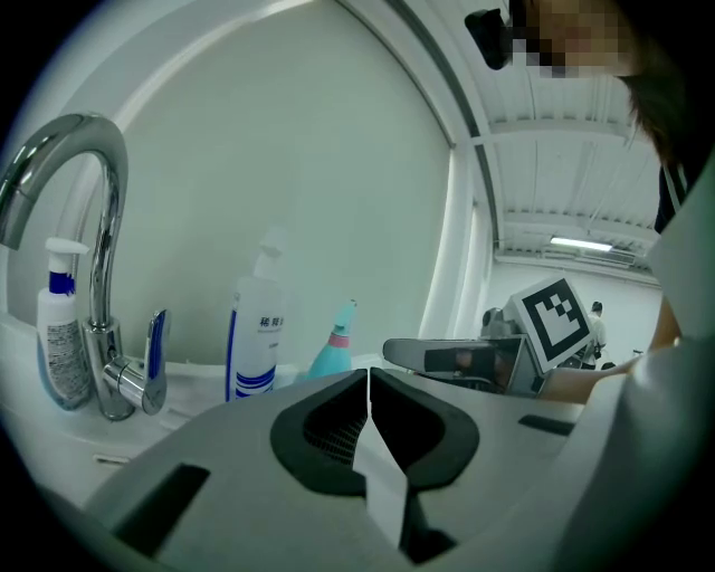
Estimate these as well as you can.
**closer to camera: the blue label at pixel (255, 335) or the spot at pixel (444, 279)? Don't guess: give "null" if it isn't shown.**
the blue label at pixel (255, 335)

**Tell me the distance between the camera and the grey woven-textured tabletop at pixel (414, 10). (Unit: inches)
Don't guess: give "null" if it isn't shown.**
null

